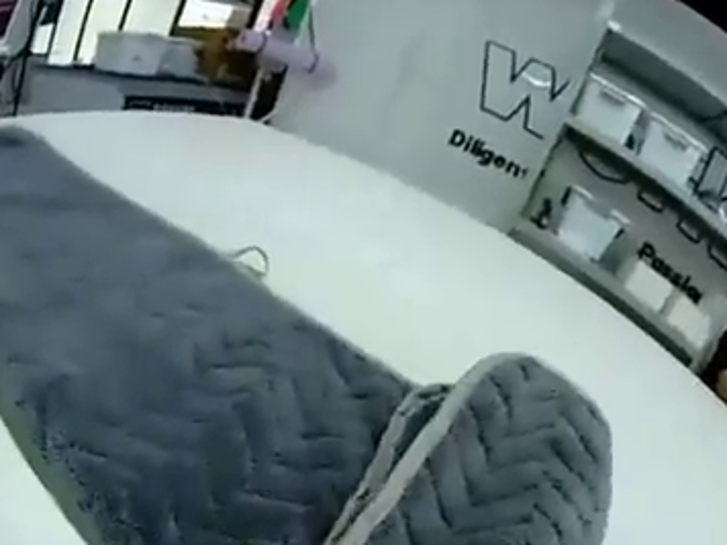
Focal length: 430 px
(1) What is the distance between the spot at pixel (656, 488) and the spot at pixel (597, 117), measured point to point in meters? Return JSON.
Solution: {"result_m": 1.88}
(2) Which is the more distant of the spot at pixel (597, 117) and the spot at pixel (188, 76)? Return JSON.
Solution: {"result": "spot at pixel (188, 76)"}
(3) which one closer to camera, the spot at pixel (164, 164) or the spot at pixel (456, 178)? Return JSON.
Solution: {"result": "spot at pixel (164, 164)"}
